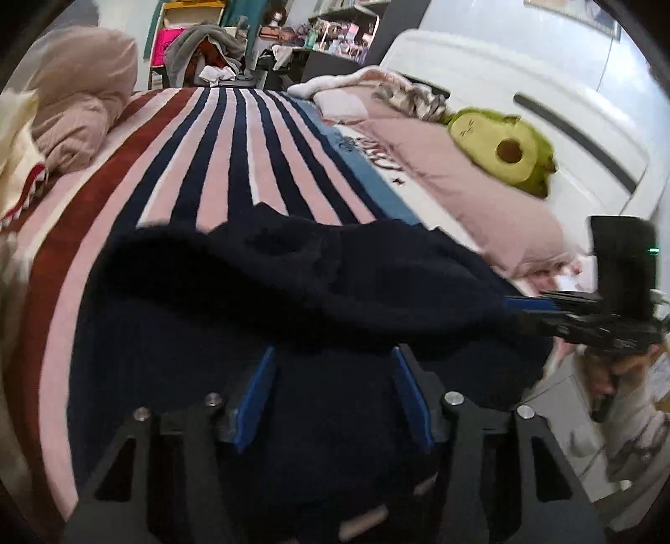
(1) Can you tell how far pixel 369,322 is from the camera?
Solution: 0.152m.
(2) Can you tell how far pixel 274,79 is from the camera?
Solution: 1.759m.
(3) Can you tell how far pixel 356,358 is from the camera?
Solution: 0.157m.
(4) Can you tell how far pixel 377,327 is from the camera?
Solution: 0.153m.
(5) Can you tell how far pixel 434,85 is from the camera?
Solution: 0.841m.
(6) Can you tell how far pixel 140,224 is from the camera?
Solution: 0.217m.
